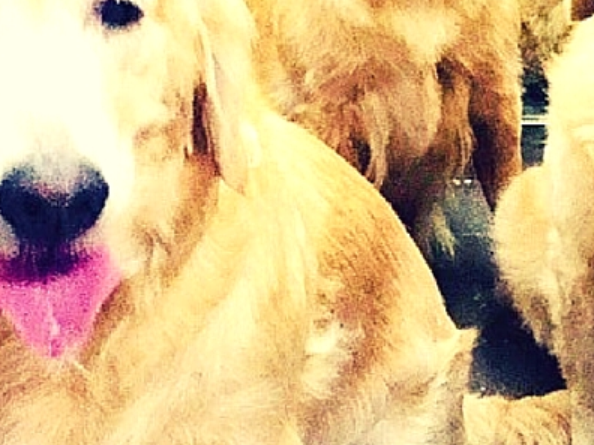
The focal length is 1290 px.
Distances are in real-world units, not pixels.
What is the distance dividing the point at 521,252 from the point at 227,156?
1158 mm

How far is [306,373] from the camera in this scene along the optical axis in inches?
58.5

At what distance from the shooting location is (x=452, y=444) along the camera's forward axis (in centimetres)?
188

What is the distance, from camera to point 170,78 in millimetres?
1190

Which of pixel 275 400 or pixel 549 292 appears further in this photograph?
pixel 549 292

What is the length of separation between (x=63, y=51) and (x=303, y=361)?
1.69 feet

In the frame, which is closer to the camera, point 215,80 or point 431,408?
point 215,80

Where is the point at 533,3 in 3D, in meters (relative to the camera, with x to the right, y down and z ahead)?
(0.60, -0.56, 3.22)

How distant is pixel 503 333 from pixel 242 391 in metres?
1.24

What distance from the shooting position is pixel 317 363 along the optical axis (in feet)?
4.95

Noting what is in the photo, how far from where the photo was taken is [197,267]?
130 cm

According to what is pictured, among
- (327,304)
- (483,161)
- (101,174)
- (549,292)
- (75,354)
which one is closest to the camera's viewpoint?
(101,174)

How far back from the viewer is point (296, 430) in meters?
1.46

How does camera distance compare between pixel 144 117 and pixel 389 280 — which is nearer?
pixel 144 117

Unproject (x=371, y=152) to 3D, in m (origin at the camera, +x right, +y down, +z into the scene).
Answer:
(0.14, -0.14, 2.48)

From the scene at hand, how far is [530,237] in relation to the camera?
226 cm

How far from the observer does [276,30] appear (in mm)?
2488

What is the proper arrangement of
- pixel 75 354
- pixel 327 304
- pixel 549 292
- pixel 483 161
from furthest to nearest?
pixel 483 161
pixel 549 292
pixel 327 304
pixel 75 354

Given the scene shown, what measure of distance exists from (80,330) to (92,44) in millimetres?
273

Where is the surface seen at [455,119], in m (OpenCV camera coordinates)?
(0.31, -0.20, 2.50)

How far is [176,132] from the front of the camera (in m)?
1.22

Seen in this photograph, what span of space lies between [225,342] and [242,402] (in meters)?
0.07

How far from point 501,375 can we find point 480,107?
0.53m
